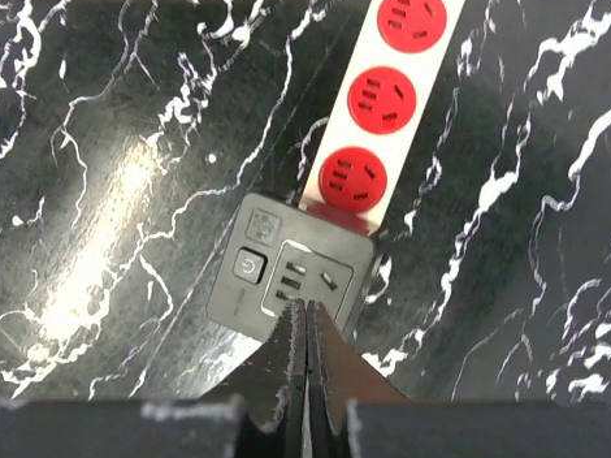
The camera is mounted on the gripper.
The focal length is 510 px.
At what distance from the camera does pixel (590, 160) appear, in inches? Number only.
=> 11.9
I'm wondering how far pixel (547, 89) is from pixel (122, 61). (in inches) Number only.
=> 9.9
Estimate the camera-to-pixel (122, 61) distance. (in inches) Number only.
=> 11.9
